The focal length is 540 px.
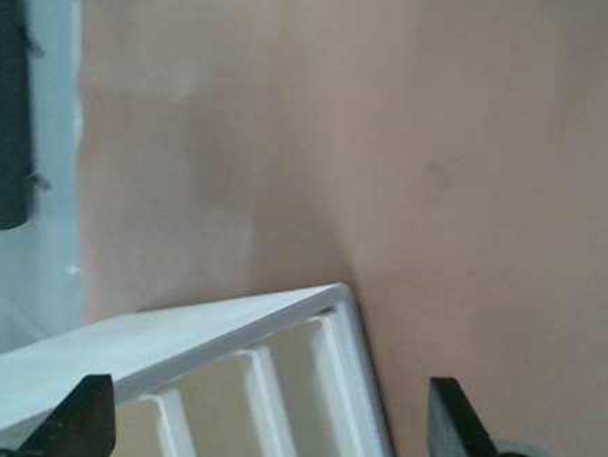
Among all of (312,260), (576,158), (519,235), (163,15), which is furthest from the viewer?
(163,15)

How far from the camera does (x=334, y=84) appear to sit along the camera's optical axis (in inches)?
14.90

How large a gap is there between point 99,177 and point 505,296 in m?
0.50

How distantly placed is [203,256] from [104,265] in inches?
8.36

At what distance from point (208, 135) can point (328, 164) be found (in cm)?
14.4

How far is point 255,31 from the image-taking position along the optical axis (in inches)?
16.68

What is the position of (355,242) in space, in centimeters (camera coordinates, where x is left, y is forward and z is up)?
(-3.7, 38.9, -1.0)

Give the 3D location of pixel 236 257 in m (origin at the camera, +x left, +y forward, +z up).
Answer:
(0.061, 0.485, -0.026)

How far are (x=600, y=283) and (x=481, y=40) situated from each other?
0.15 m

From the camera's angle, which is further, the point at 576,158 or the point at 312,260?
the point at 312,260

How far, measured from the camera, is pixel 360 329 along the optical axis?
393mm

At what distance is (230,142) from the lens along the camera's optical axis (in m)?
0.47

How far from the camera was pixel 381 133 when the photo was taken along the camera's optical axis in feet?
1.18

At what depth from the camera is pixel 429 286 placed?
352 millimetres

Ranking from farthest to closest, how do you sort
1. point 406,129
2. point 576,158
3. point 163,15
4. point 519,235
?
point 163,15, point 406,129, point 519,235, point 576,158

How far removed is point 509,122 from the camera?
0.30 metres

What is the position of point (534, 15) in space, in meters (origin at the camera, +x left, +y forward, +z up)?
(-0.123, 0.278, 0.113)

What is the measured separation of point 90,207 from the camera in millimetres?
670

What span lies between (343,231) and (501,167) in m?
0.13

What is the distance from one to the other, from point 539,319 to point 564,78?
0.13 metres

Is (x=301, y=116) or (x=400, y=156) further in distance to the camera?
(x=301, y=116)

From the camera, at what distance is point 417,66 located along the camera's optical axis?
33.1 cm

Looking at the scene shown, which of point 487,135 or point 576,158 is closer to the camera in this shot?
point 576,158
